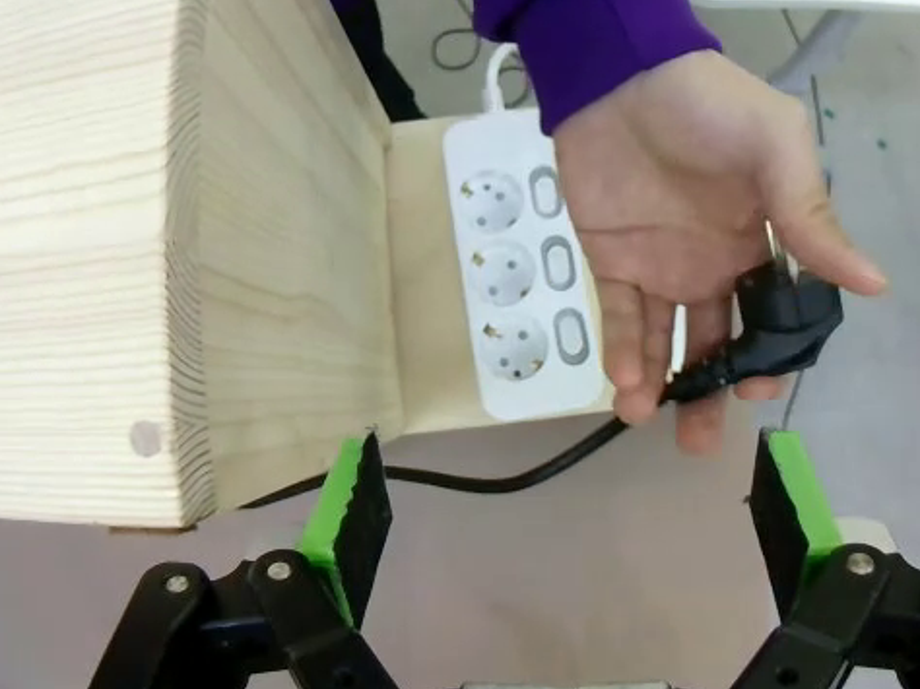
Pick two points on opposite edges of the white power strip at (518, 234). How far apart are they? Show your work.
True size ≈ 17.7 cm
Opposite edges: (499, 113), (547, 414)
Size in the image = sqrt((547 - 499)^2 + (414 - 113)^2) = 305 px
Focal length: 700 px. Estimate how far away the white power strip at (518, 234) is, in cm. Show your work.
Distance = focal length * true size / size in the image = 700 * 17.7 / 305 = 40.6 cm
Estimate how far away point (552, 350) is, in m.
0.387
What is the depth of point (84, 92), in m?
0.143
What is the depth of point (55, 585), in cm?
42.3
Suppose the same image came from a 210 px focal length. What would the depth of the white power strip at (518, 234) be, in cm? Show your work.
Distance = focal length * true size / size in the image = 210 * 17.7 / 305 = 12.2 cm
